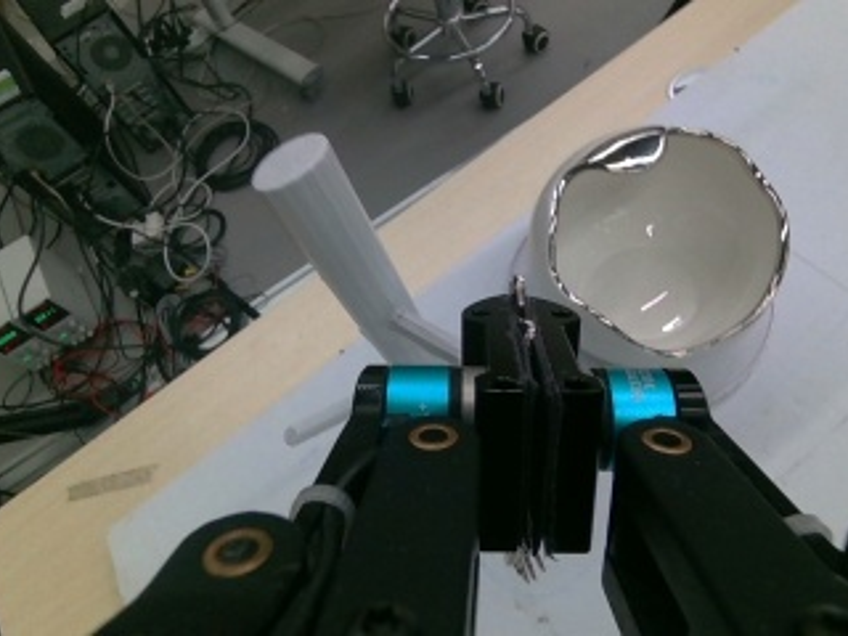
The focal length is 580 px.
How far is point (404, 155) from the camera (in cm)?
139.5
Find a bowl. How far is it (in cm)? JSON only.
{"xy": [658, 239], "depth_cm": 36.4}
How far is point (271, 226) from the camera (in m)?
1.361
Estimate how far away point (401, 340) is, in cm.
18.7
